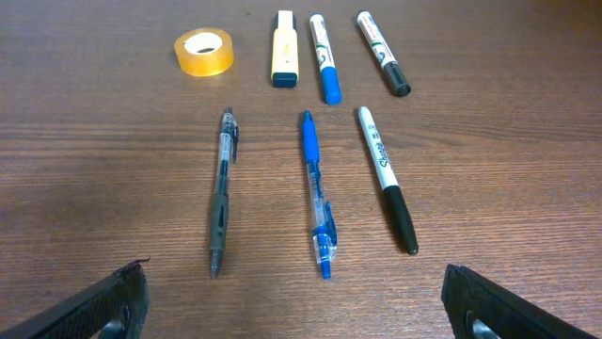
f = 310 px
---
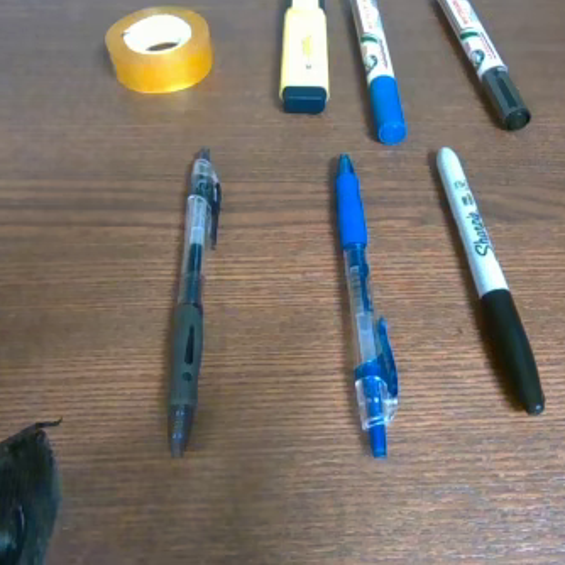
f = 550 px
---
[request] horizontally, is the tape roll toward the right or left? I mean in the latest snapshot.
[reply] left
